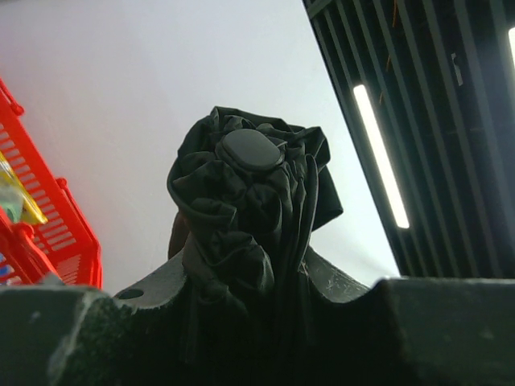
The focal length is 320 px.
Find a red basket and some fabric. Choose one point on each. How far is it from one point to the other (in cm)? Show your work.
Red basket: at (61, 247), depth ≈ 60.6 cm
Fabric: at (251, 220), depth ≈ 9.2 cm
Difference across the image ≈ 39.0 cm
Depth difference = 60.6 - 9.2 = 51.4 cm
Straight-line distance = sqrt(difference across the image^2 + depth difference^2) = sqrt(39.0^2 + 51.4^2) = 64.5 cm
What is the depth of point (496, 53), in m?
1.503
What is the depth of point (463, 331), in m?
0.031
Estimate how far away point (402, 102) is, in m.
2.047
